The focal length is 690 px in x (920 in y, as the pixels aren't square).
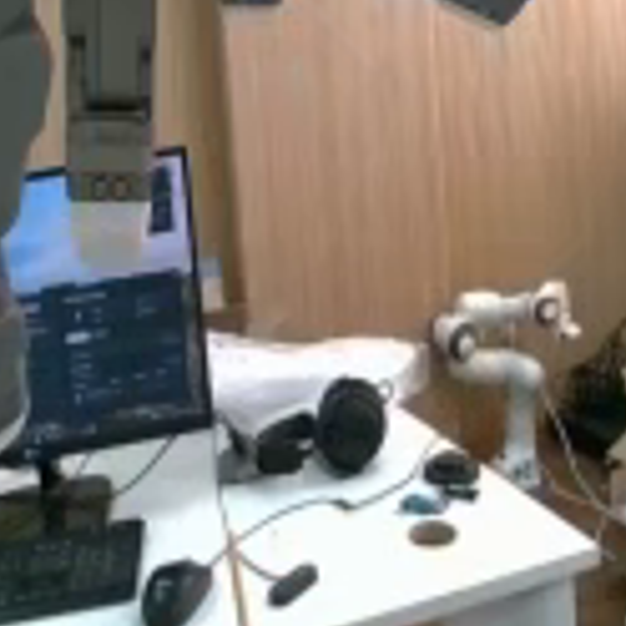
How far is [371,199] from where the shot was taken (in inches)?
108.11

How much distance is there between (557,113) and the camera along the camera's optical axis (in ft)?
10.133

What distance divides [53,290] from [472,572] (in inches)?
25.35

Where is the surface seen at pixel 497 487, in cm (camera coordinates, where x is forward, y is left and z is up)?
(99.3, -24.6, -17.6)

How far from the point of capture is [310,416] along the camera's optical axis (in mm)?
1181

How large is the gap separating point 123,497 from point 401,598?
490 mm

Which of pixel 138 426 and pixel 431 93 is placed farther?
pixel 431 93

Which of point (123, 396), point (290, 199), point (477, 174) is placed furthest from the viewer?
point (477, 174)

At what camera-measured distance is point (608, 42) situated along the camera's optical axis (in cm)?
315.7

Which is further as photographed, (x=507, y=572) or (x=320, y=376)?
(x=320, y=376)

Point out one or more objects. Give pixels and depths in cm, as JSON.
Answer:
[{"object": "lit monitor", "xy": [138, 350], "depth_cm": 102.5}]

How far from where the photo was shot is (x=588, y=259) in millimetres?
3210

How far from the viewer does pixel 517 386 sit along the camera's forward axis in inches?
107.91

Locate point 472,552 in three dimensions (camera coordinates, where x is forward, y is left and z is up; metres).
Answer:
(0.854, -0.182, -0.209)

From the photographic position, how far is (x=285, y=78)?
259.3cm

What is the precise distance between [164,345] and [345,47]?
1.854m

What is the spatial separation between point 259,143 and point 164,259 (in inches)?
63.29

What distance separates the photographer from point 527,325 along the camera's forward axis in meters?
3.107
